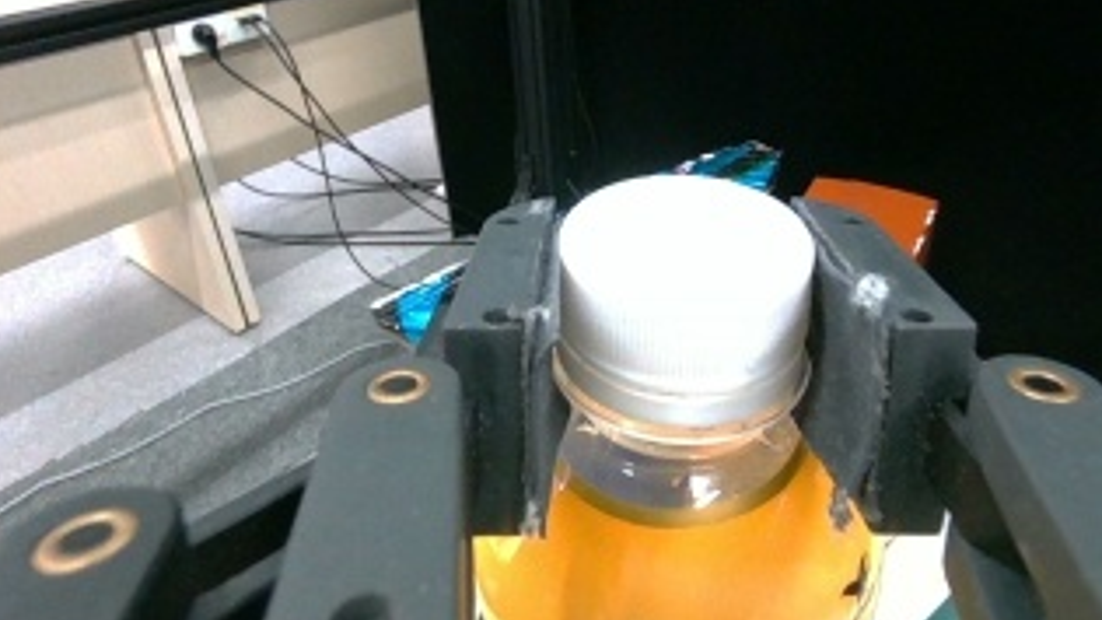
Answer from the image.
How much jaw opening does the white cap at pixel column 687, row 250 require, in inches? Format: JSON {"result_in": 1.1}
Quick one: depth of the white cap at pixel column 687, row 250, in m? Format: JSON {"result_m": 0.091}
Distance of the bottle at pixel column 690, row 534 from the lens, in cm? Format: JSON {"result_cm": 8.9}
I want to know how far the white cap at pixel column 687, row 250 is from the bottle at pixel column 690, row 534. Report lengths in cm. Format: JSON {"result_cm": 3.3}
